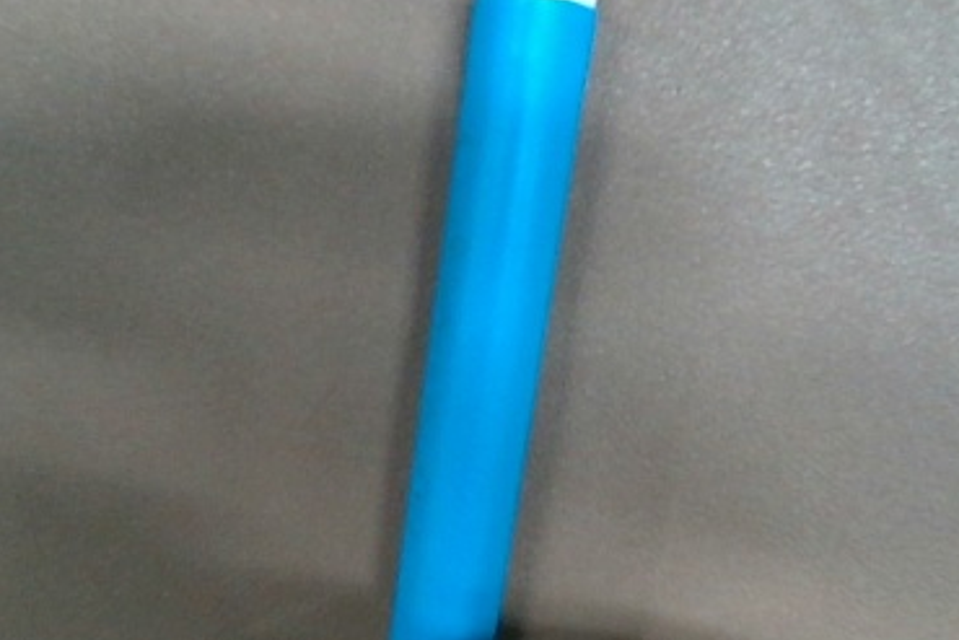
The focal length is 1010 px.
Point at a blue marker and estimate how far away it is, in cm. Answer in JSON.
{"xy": [535, 9], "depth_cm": 12.3}
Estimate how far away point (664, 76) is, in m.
0.136
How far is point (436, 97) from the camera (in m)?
0.138
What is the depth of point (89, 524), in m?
0.152
